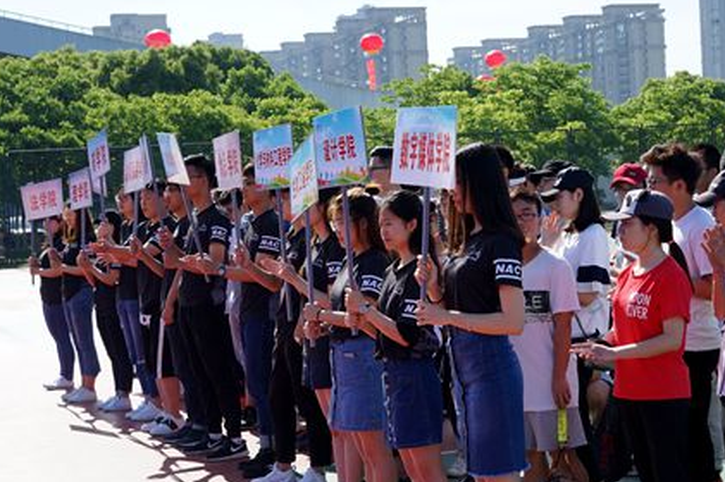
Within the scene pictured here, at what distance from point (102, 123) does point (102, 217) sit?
33986 mm

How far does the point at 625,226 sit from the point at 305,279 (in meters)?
2.45

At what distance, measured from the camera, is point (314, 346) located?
795 cm

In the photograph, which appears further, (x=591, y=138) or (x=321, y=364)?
(x=591, y=138)

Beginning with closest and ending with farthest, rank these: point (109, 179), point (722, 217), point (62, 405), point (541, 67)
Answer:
point (722, 217) → point (62, 405) → point (109, 179) → point (541, 67)

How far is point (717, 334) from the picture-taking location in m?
7.09

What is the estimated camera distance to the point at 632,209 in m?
6.12

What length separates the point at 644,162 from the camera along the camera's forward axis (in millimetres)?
7143

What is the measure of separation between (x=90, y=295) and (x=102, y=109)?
3404 centimetres

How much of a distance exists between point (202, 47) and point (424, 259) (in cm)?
5398

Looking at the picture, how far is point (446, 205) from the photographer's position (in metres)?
6.17

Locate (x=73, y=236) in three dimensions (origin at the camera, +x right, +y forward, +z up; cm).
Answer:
(-276, 1334, 4)

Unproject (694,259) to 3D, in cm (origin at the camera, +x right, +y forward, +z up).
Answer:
(170, 700, -9)

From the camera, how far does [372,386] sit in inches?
284

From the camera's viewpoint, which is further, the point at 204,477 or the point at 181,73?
the point at 181,73

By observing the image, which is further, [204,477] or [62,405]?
[62,405]

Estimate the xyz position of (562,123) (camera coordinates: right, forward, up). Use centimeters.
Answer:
(709, 4896, 419)

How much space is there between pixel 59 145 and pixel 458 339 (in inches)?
1501

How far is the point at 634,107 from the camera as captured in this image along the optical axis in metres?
67.3

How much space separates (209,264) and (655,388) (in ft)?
14.3

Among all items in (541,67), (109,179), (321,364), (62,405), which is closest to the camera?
(321,364)

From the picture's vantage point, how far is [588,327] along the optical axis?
7.38 metres

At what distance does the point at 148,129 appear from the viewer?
4546 cm
